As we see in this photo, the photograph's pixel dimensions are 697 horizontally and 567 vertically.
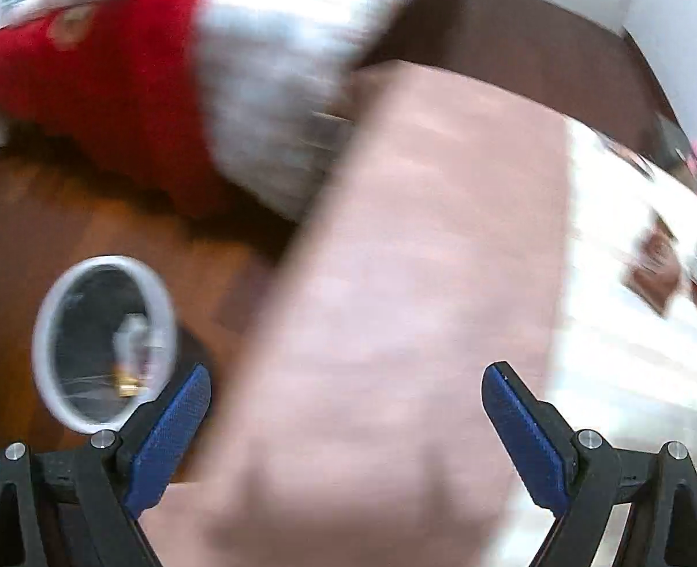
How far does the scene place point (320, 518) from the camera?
18.1 centimetres

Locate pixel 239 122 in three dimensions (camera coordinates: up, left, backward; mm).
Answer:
(223, 151, -440)

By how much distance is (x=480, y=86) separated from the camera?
329 millimetres

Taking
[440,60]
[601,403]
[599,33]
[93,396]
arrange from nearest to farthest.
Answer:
[601,403], [93,396], [440,60], [599,33]

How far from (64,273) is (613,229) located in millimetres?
1089

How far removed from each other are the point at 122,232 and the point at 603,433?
0.97m

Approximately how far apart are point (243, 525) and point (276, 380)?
0.328ft

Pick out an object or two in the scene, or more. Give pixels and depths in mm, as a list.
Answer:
- pink cover (398,306): 233 mm
- round white trash bin (53,329): 396 mm
- red blanket (98,74): 423 mm

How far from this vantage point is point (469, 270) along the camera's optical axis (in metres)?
0.24

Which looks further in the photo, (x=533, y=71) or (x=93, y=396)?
(x=533, y=71)

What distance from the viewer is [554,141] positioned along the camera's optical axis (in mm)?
299

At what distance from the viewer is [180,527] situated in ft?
0.57

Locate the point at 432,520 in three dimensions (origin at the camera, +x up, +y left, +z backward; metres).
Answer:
(-0.147, -0.052, -0.180)

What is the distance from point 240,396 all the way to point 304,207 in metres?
0.39

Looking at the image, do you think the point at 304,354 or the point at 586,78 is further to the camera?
the point at 586,78

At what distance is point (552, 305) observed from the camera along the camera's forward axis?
0.23 meters

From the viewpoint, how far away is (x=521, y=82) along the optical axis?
102.4 cm

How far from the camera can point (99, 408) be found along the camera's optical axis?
0.42 metres
